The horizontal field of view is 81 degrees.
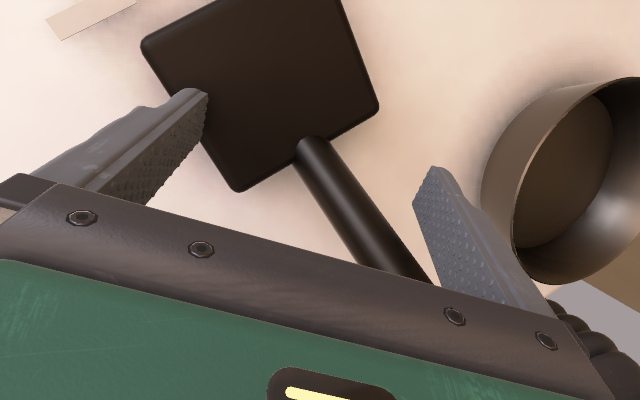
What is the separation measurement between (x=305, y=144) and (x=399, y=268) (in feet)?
0.27

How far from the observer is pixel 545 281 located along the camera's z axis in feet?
1.09

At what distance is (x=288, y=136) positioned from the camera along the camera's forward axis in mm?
206

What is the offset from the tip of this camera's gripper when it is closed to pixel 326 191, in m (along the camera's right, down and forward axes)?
(0.005, 0.019, 0.014)

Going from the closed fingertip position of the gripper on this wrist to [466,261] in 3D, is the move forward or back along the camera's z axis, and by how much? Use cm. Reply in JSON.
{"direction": "back", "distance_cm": 5.3}

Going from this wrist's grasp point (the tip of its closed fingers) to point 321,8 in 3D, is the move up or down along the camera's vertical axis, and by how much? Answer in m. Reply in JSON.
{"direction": "up", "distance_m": 0.072}

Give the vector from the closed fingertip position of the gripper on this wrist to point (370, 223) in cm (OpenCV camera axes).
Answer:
(2.7, 3.5, 0.3)

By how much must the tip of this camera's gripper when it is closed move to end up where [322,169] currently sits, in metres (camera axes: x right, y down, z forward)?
(0.003, 0.007, 0.017)

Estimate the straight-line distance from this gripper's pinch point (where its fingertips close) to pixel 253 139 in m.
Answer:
0.04

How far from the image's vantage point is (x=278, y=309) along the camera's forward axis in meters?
0.06

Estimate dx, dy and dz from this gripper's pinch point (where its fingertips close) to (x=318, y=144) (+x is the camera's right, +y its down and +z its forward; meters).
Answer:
(0.001, -0.007, 0.024)

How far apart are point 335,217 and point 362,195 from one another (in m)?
0.02

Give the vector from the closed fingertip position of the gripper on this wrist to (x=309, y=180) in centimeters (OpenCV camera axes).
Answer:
(-0.4, 1.3, 2.1)

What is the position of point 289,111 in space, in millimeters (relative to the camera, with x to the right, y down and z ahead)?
(-16, -47, 202)

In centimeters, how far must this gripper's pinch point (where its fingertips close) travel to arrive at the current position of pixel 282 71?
4.7

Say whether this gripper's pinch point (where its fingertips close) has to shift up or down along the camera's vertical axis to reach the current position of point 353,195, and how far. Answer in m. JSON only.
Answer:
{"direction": "down", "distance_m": 0.021}

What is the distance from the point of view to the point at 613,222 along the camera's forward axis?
1.204 feet

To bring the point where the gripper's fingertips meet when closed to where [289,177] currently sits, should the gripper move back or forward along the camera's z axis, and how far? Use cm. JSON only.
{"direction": "forward", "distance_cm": 8.5}

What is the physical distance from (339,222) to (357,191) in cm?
1.9

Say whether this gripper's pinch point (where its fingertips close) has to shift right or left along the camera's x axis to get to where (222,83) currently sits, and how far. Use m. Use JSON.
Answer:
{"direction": "left", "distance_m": 0.047}
